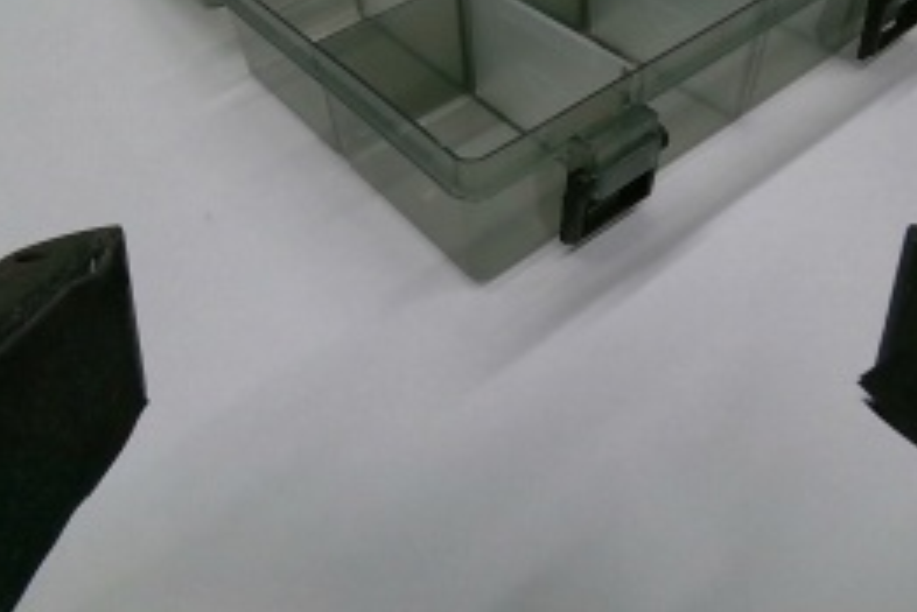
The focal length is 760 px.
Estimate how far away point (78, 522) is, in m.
0.155
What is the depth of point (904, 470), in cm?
14.8
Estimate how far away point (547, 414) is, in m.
0.163
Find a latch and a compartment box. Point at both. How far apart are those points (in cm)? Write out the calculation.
Latch: at (617, 152), depth ~ 17.2 cm
Compartment box: at (544, 89), depth ~ 20.5 cm
Offset across the image ~ 2.5 cm
Depth offset = 20.5 - 17.2 = 3.3 cm
Total distance = sqrt(offset across the image**2 + depth offset**2) = sqrt(2.5**2 + 3.3**2) = 4.1 cm
